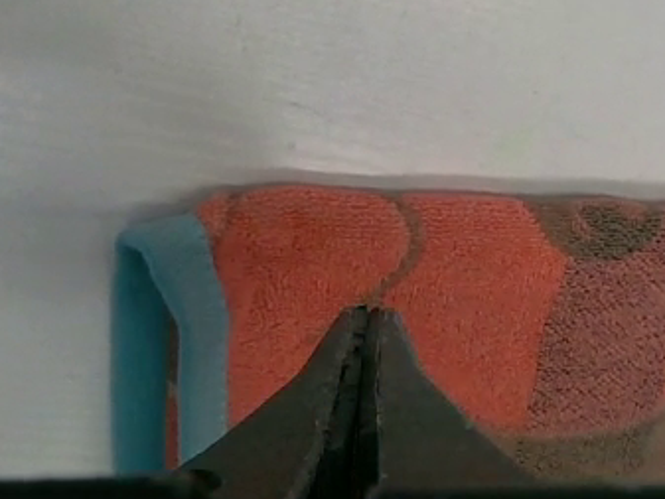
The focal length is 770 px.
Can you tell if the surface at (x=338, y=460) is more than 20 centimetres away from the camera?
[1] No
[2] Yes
[1]
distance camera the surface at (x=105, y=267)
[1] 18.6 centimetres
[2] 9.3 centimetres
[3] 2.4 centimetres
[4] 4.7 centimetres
[1]
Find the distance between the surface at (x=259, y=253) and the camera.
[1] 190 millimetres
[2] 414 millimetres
[1]
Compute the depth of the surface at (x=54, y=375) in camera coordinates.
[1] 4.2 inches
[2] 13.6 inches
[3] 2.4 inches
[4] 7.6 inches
[4]
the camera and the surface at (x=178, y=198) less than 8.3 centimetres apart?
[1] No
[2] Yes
[1]
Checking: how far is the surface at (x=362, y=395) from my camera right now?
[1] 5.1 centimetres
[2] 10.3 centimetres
[2]
